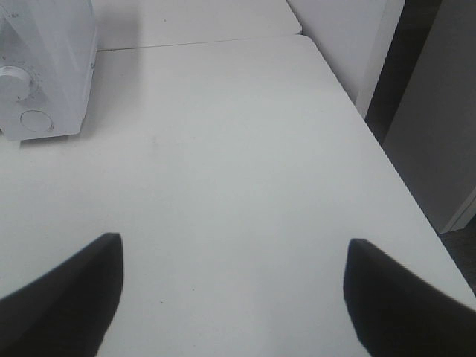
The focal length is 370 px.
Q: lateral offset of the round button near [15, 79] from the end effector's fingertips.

left: 24.1cm

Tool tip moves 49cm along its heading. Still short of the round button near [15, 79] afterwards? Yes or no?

no

